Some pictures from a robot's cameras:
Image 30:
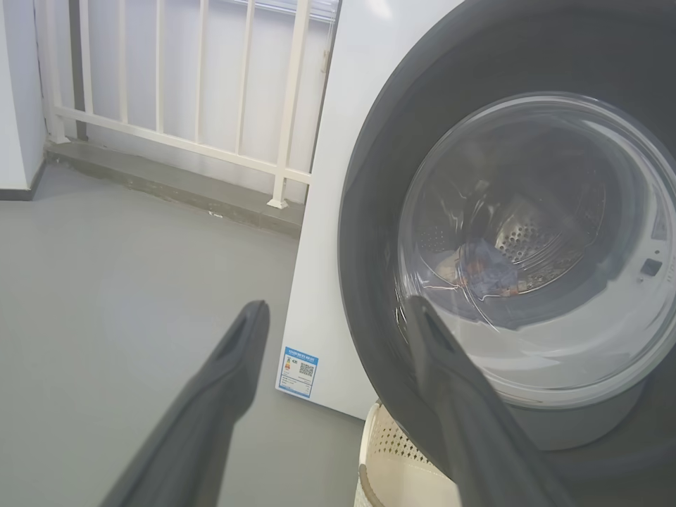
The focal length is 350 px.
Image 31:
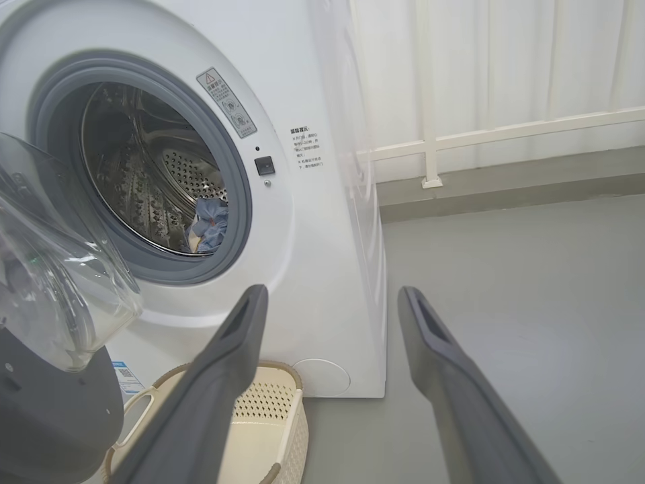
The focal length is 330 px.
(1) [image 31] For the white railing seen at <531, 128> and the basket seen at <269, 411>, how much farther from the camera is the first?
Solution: 0.441 m
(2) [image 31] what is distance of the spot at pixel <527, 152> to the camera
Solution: 1.138 m
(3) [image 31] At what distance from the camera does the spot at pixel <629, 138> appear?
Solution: 1.062 m
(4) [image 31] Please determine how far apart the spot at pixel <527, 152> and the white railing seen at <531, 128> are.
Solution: 0.136 m
